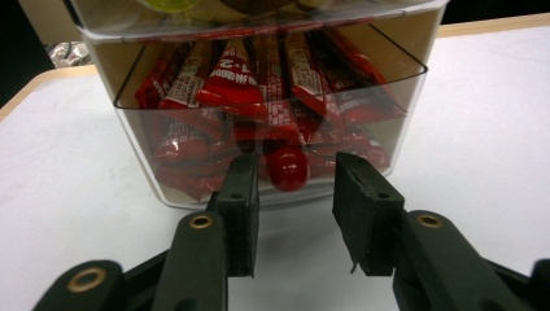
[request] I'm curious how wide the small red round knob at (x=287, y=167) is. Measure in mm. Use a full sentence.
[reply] The real-world width of the small red round knob at (x=287, y=167) is close to 13 mm.
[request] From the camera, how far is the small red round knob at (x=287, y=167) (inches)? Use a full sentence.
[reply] The range from the camera to the small red round knob at (x=287, y=167) is 3.5 in.
